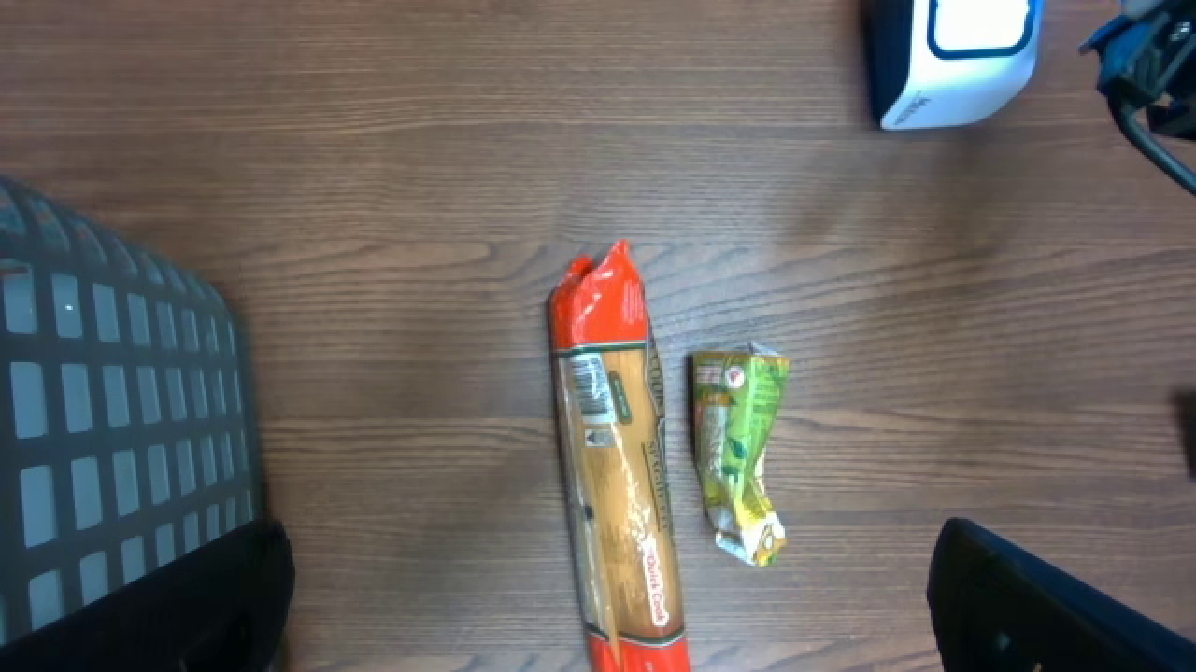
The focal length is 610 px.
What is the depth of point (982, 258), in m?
0.457
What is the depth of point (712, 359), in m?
0.397
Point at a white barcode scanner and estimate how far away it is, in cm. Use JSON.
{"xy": [953, 47], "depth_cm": 39.5}
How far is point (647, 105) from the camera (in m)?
0.446
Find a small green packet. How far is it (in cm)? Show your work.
Location: (740, 376)
Edge pixels: (740, 351), (740, 559)
Size in pixels = 559 - 351 = 208 px
Physical size ≈ 13.1 cm
Distance from the camera = focal length * physical size / size in pixels = 610 * 13.1 / 208 = 38.4 cm
